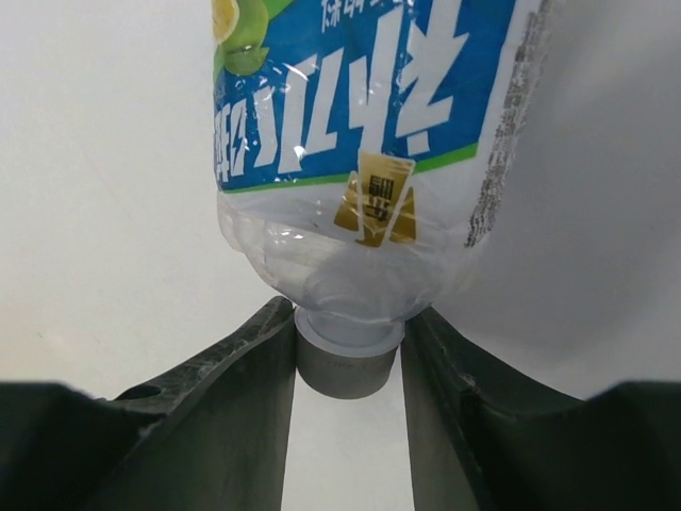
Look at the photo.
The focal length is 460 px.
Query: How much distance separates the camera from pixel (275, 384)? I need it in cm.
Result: 10.8cm
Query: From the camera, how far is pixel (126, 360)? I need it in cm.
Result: 20.5cm
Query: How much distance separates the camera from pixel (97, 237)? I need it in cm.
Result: 19.3cm
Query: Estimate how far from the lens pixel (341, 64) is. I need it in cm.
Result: 7.7cm
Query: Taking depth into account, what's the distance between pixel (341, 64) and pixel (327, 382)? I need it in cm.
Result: 8.1cm
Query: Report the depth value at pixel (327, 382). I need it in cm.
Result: 12.4cm
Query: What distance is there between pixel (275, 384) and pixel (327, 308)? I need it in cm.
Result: 2.2cm
